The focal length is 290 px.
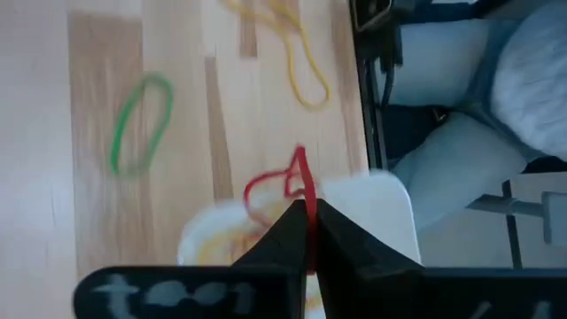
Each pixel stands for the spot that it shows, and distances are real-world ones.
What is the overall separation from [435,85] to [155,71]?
0.61m

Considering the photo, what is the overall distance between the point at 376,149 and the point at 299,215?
205mm

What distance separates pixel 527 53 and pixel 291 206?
69.5 cm

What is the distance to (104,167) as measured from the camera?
0.19 meters

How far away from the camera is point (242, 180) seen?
22.6 centimetres

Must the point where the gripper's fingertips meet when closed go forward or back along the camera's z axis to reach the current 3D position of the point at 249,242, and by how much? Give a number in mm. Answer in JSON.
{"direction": "forward", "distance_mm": 107}

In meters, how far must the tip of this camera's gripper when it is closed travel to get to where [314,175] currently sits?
0.14

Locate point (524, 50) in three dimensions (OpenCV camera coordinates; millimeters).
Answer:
(471, -222, 558)

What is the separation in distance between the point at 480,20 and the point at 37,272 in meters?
0.86

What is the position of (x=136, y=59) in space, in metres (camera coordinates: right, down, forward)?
(-0.108, -0.075, 0.207)

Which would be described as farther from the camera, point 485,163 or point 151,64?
point 485,163

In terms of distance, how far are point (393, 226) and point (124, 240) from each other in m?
0.18

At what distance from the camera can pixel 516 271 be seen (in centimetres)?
3.6

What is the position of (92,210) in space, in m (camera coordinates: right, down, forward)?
(-0.128, 0.032, 0.189)

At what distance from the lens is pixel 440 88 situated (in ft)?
2.08

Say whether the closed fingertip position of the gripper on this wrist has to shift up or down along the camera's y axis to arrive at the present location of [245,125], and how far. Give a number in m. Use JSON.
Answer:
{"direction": "up", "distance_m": 0.049}

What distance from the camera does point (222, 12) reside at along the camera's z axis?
234 mm

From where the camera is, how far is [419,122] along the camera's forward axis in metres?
0.68

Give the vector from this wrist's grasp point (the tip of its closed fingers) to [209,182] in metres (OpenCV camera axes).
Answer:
(-0.067, -0.004, 0.107)

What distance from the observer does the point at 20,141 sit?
7.04 inches

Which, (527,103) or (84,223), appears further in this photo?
(527,103)

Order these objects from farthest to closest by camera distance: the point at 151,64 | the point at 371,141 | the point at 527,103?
the point at 527,103 → the point at 371,141 → the point at 151,64

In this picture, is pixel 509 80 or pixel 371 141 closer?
pixel 371 141

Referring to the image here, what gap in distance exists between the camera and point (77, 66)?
19.4 cm

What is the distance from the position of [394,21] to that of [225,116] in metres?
0.16

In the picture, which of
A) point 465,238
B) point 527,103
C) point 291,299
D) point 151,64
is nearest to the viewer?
point 291,299

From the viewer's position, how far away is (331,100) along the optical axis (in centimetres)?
26.1
